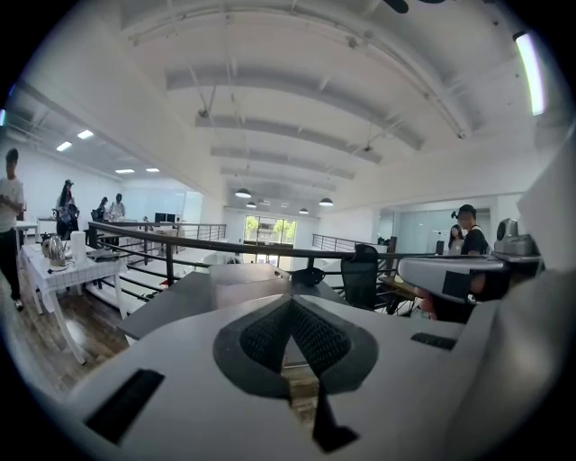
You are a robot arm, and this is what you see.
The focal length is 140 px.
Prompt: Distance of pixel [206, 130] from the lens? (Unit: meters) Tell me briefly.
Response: Pixel [206, 130] sits about 3.0 meters away.

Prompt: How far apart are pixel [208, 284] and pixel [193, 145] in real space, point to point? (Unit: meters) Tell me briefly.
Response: I get 4.1 meters.

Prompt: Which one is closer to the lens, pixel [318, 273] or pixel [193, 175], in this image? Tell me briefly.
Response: Closer: pixel [318, 273]

